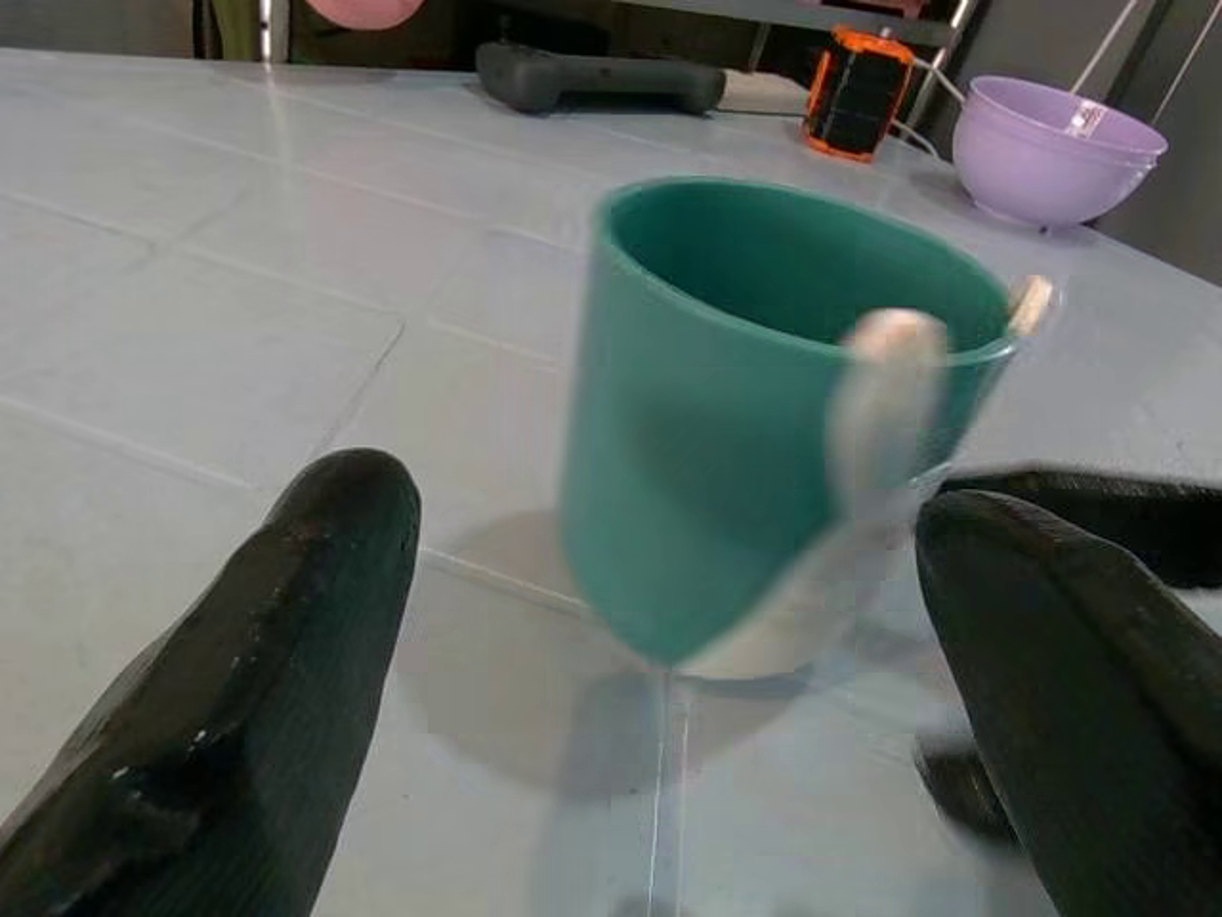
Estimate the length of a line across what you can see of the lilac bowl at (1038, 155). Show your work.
Real size ≈ 13.3 cm
Edge pixels: (955, 128), (1135, 187)
Apparent size = √((1135 − 955)² + (187 − 128)²) = 189 px
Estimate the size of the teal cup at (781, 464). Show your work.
Real size ≈ 11.1 cm
Edge pixels: (754, 674), (817, 197)
Apparent size = √((817 − 754)² + (674 − 197)²) = 481 px
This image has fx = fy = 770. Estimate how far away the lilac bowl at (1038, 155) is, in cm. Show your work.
Depth = focal length × real size ÷ apparent size = 770 × 13.3 ÷ 189 = 54.2 cm
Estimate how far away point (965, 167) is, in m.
0.587
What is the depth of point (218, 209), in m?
0.339
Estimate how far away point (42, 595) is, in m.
0.169
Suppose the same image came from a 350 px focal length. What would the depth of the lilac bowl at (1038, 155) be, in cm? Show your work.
Depth = focal length × real size ÷ apparent size = 350 × 13.3 ÷ 189 = 24.6 cm
